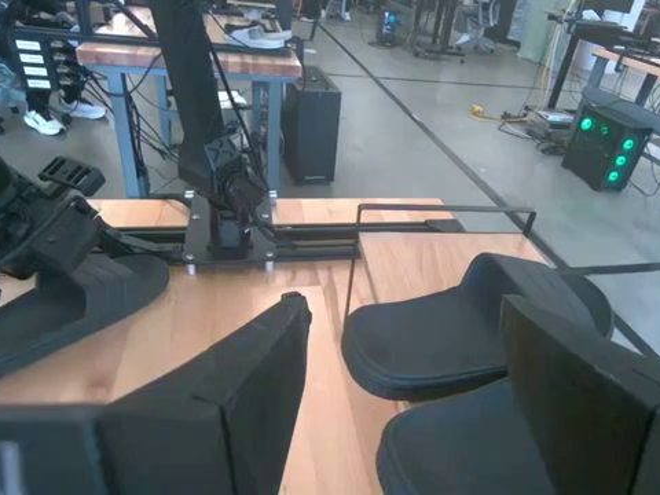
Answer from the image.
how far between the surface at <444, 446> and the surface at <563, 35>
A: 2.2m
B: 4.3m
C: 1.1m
B
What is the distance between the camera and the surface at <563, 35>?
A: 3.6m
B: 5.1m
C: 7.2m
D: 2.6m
A
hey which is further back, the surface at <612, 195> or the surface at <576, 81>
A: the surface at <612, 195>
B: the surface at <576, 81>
B
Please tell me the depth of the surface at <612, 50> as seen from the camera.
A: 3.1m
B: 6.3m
A
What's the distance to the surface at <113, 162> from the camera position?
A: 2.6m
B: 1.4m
A
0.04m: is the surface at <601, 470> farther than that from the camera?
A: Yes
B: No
A
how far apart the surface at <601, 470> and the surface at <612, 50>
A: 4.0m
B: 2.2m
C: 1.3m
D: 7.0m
A
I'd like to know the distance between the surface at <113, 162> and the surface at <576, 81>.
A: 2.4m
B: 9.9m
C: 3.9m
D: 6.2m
C
